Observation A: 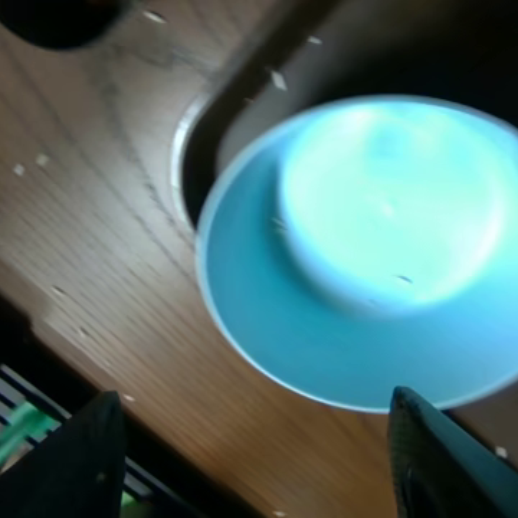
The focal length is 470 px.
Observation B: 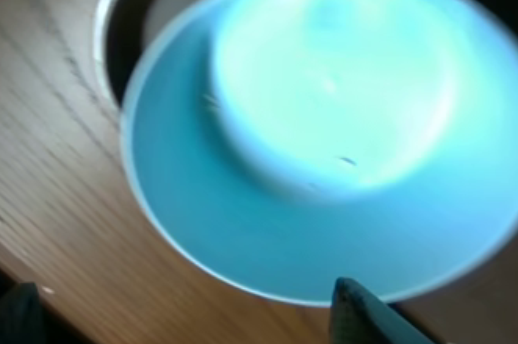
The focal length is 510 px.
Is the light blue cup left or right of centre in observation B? right
